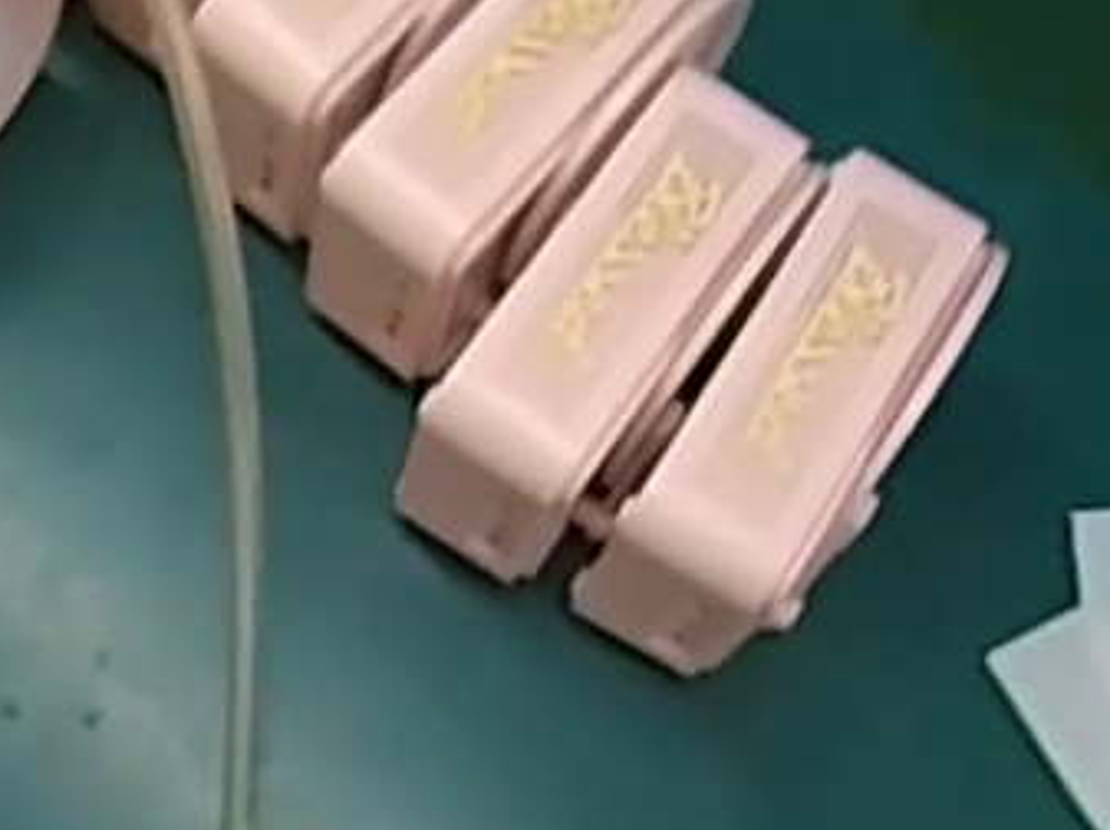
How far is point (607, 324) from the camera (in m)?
0.574
